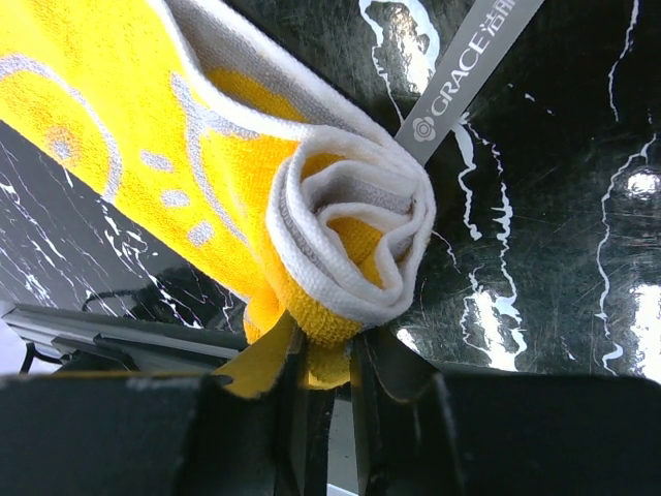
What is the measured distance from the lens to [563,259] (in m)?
0.121

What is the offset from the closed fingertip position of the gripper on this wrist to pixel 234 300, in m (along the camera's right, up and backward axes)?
(-0.056, -0.008, -0.085)

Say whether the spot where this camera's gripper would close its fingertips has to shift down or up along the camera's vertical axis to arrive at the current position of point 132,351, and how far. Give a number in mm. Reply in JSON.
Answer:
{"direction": "down", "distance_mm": 78}

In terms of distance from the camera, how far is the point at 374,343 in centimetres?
9.8

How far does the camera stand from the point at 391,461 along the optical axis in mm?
60

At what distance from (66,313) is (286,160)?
1.455 feet

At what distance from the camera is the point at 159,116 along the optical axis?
0.525 ft

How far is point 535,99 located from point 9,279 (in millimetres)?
577

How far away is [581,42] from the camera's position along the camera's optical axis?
8.9 centimetres

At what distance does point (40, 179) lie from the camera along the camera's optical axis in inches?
10.60

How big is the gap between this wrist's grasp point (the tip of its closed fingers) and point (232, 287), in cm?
7.8

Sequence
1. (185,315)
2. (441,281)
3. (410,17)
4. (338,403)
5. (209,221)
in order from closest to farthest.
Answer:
(410,17), (441,281), (209,221), (338,403), (185,315)

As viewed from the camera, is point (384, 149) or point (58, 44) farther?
point (58, 44)

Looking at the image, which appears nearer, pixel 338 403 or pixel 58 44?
pixel 58 44

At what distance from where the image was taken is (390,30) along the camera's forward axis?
0.107 m

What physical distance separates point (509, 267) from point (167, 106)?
0.138 m

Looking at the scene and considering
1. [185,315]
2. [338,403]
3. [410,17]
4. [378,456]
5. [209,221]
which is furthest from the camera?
[185,315]

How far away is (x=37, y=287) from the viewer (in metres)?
0.433

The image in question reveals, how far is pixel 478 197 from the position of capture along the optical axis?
0.403 ft

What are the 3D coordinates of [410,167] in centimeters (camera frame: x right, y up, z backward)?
(2.2, 2.5, -12.0)

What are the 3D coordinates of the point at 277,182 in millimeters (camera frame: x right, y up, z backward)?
(-17, 20, -118)

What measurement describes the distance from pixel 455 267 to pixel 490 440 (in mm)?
116

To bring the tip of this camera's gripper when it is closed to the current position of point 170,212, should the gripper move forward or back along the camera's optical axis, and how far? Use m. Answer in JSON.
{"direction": "forward", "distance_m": 0.045}

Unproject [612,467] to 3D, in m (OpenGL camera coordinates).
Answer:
(0.021, -0.016, -0.030)

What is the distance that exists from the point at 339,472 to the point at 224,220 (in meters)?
0.223

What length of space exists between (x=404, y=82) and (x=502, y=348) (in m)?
0.105
